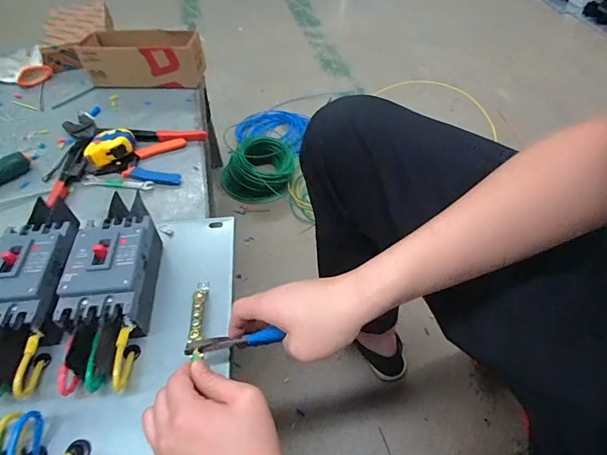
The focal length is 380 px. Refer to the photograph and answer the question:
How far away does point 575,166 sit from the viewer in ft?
1.036

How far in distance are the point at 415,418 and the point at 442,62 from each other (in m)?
1.509

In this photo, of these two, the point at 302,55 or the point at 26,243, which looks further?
the point at 302,55

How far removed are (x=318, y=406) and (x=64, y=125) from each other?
718 millimetres

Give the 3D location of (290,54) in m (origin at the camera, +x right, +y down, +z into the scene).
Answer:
(-0.061, -0.817, 1.814)

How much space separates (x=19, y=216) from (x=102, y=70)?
0.361 m

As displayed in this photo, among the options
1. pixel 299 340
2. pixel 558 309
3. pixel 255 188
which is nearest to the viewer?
pixel 299 340

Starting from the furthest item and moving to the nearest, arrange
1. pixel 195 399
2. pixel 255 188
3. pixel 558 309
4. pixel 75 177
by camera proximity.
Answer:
pixel 255 188 > pixel 75 177 > pixel 558 309 > pixel 195 399

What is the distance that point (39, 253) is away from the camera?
1.364 ft

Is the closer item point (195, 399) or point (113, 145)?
point (195, 399)

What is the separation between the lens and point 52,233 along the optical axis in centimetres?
44.0

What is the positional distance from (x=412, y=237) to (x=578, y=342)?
8.87 inches

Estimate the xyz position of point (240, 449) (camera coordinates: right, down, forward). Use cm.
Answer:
(-4.7, 16.8, 29.0)

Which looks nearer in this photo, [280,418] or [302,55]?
[280,418]

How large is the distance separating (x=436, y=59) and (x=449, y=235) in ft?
5.430

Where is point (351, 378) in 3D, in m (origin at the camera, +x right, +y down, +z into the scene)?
(0.100, 0.313, 0.796)

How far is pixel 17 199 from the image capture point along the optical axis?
60.4 centimetres

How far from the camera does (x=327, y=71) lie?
5.571 feet

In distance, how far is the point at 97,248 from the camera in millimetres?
399

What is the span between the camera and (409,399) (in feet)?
2.544

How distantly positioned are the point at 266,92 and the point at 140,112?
951 millimetres

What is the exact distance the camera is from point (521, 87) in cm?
160.0

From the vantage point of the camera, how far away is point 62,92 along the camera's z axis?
2.609 feet
